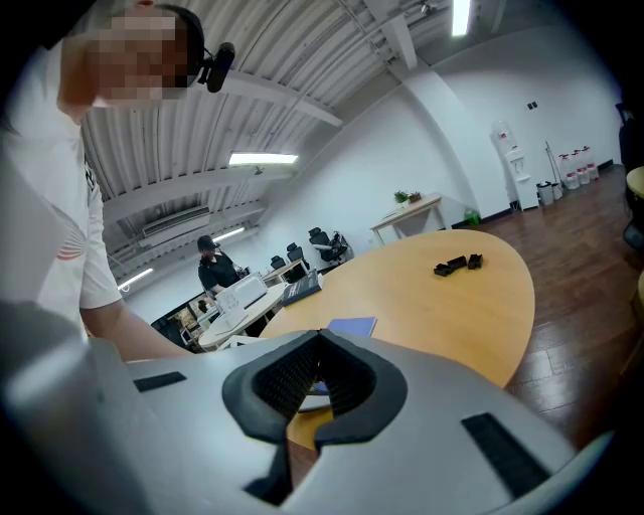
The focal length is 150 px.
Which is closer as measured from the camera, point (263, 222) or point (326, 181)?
point (326, 181)

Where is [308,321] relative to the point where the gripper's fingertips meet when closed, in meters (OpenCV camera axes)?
(-0.035, 0.191, 0.429)

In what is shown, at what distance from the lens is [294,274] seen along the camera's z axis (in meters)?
4.307

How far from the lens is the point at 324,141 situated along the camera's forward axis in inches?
105.84

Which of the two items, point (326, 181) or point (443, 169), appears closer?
point (443, 169)

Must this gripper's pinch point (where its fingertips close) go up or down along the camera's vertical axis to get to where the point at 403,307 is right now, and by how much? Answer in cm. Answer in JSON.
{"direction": "down", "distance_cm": 7.8}

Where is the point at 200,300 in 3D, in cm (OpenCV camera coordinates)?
(-367.2, 138.7, 390.2)

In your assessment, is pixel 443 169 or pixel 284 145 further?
pixel 284 145

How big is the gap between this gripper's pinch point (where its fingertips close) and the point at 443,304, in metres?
0.328

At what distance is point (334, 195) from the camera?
126.20 inches

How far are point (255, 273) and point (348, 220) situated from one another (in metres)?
2.401

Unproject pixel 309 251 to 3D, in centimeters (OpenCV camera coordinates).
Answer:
(-30.2, -9.9, 438.7)

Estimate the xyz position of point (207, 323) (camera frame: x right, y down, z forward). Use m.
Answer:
(-2.790, 1.698, 3.109)

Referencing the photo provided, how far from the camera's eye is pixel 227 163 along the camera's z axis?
2.266m

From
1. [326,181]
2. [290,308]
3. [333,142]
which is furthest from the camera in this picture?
[326,181]

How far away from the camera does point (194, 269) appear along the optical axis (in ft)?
13.498

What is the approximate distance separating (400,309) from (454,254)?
278mm

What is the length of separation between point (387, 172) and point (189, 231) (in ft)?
14.711

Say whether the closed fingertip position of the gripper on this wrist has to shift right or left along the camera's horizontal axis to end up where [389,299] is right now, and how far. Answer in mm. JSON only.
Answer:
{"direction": "right", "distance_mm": 209}

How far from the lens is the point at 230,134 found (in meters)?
1.699

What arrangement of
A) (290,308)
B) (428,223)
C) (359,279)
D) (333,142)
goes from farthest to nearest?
1. (333,142)
2. (428,223)
3. (290,308)
4. (359,279)

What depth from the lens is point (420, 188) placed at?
220.3 cm

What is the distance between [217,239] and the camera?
3.992 meters

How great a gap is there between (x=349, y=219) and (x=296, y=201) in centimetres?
156.2

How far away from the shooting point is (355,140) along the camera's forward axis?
7.941ft

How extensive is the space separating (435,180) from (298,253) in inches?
135.52

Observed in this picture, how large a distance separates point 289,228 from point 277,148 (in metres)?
2.275
